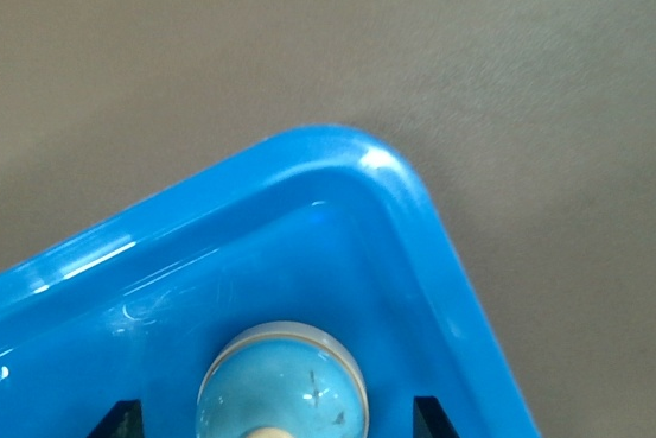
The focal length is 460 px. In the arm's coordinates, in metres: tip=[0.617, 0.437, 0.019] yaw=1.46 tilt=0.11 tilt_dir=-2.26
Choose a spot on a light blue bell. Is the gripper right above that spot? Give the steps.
Light blue bell: at (282, 413)
Spot straight below the gripper: (277, 406)
Gap right in the image ≈ 0.005 m
Gap up in the image ≈ 0.005 m
Image right, in the arm's axes = (cos(yaw), sin(yaw)) = (cos(1.46), sin(1.46)) = (0.111, 0.994)
Image up, in the arm's axes = (-sin(yaw), cos(yaw)) = (-0.994, 0.111)
Move = gap right · image right + gap up · image up = 0.005 · (0.111, 0.994) + 0.005 · (-0.994, 0.111) = (-0.004, 0.006) m
New position = tip + move = (0.617, 0.437) + (-0.004, 0.006) = (0.613, 0.443) m
Distance to move = √((-0.004)² + 0.006²) = 0.007 m
Lined up (within 0.02 m)? 0.007 < 0.02, so yes
